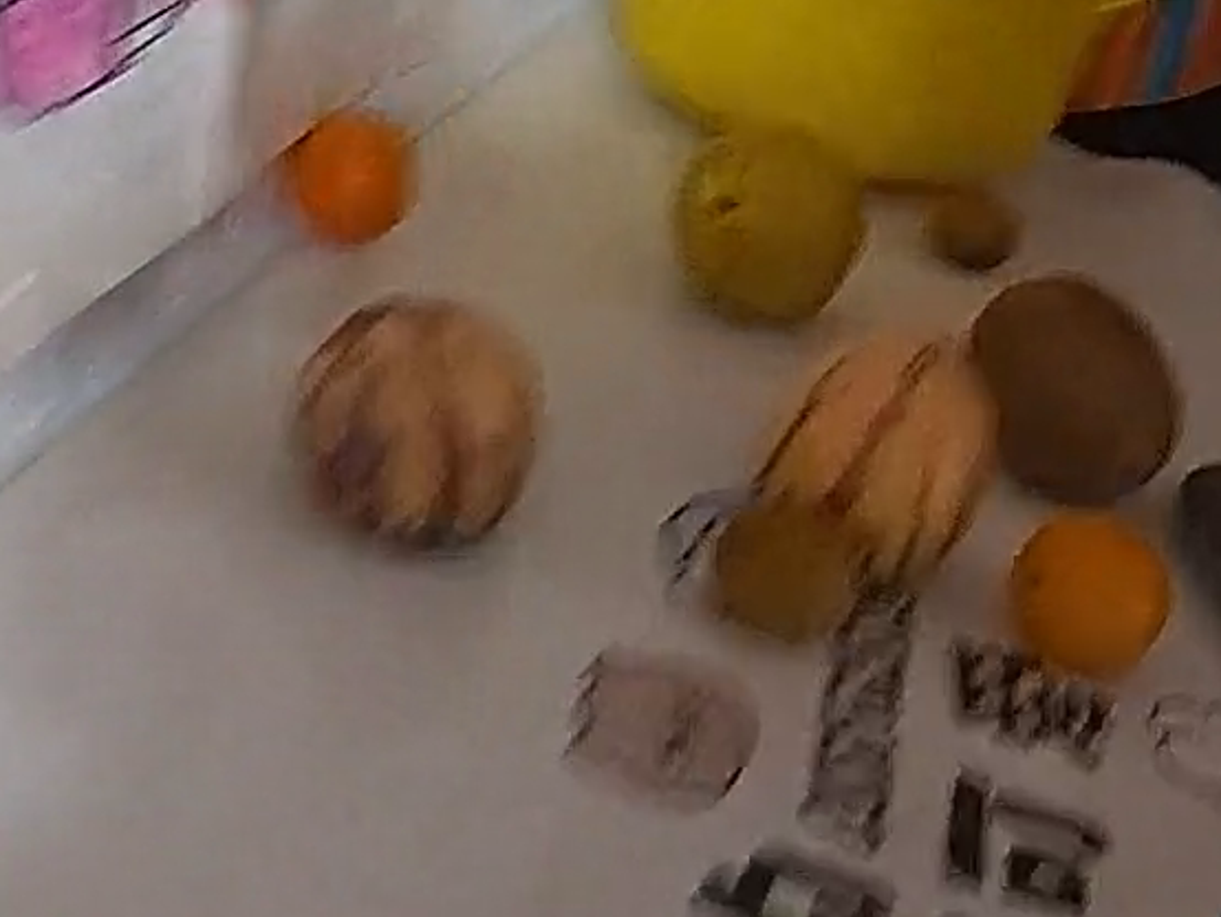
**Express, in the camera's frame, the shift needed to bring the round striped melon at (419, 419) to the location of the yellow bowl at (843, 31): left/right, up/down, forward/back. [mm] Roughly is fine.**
Right by 131 millimeters / up by 148 millimeters / forward by 186 millimeters

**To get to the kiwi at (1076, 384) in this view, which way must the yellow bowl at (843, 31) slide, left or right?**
Right

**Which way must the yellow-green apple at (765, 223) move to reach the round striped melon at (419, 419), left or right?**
Left

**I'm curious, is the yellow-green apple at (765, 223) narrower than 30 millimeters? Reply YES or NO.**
NO

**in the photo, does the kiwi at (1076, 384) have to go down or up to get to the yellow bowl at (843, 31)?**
Up

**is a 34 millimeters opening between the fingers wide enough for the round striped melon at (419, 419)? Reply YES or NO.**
NO

